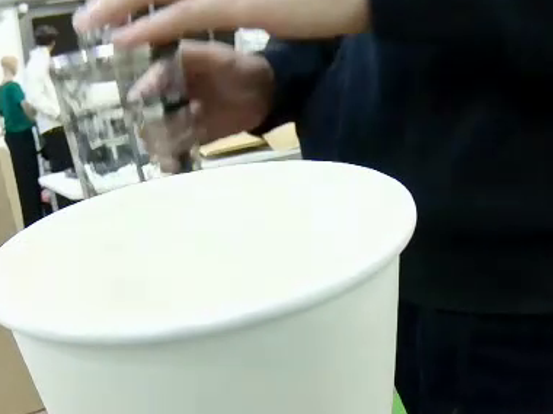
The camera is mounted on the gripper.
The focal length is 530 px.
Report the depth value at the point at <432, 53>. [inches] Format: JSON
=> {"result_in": 12}
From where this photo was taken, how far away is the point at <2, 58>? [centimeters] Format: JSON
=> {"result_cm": 423}
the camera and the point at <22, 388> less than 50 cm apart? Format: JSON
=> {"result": true}
